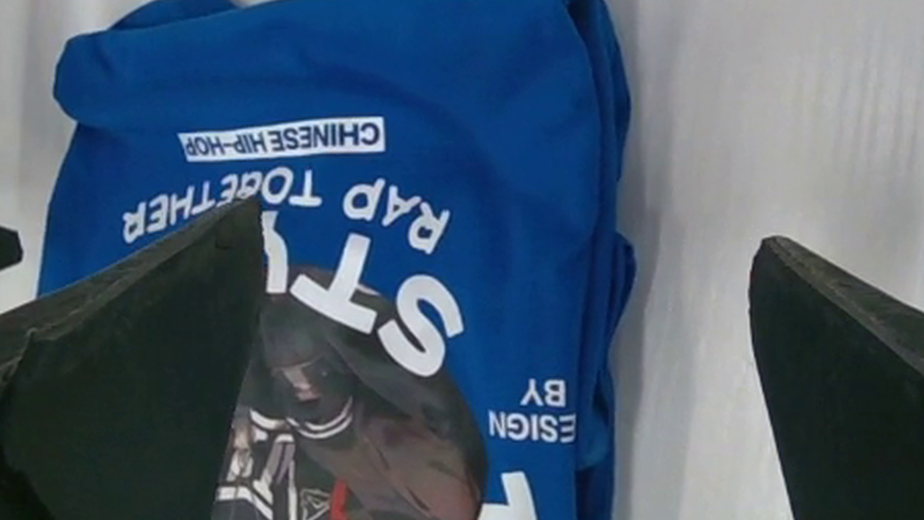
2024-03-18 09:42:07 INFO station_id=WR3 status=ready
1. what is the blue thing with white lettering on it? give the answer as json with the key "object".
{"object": "folded t-shirt"}
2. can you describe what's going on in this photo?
a folded blue garment with white lettering and a printed picture of a person lies upside down on a pale surface. two dark gripper fingers reach in from the left and right sides, with the left one covering part of the print.
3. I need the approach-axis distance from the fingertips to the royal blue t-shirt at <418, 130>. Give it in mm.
About 109 millimetres.
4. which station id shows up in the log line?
the station id is WR3.
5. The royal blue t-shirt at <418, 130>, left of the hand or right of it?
Left.
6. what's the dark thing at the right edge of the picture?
it's one of the gripper's fingers.
